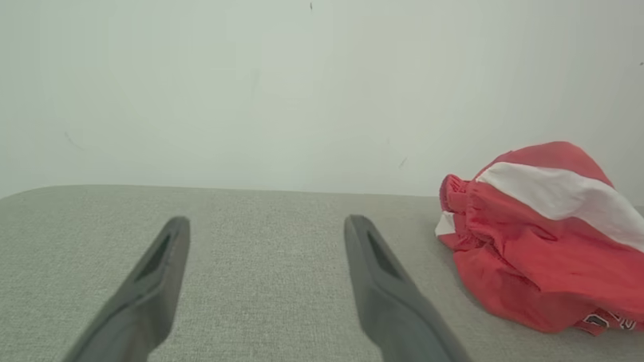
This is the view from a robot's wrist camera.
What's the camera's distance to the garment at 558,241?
I'd estimate 308 millimetres.
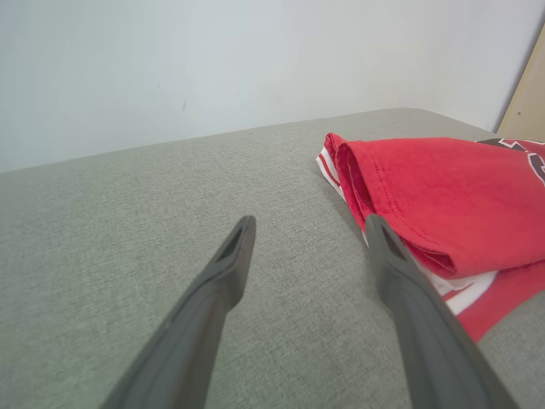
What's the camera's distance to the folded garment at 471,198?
I'd estimate 194 millimetres.
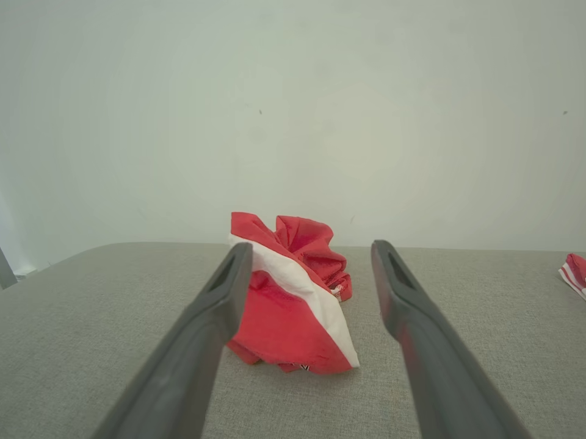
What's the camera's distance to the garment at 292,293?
I'd estimate 252 millimetres.
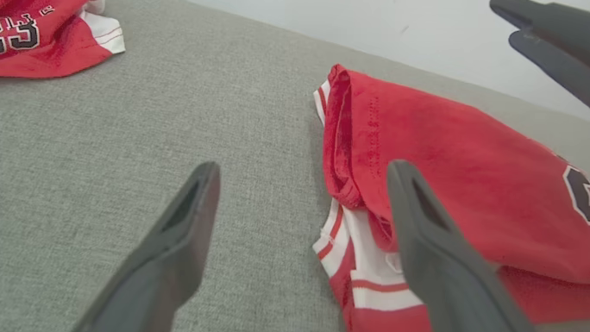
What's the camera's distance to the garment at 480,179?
I'd estimate 253 millimetres.
